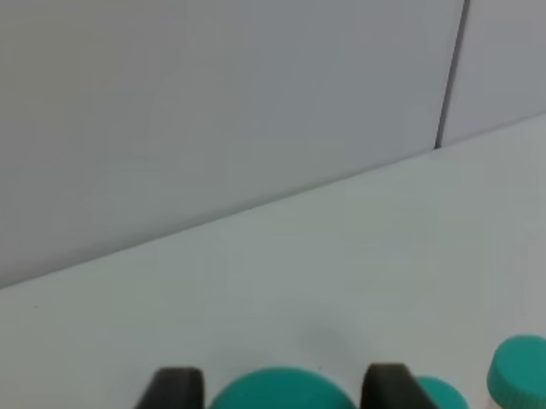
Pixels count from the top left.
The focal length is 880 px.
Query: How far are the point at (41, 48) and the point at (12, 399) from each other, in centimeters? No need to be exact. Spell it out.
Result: Fourteen centimetres
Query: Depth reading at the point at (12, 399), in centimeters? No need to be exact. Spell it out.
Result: Thirty-six centimetres
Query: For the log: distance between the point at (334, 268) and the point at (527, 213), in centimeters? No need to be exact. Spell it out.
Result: Twelve centimetres
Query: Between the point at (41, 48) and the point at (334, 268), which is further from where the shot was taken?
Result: The point at (334, 268)
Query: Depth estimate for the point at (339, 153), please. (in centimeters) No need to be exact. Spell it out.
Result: Forty-eight centimetres
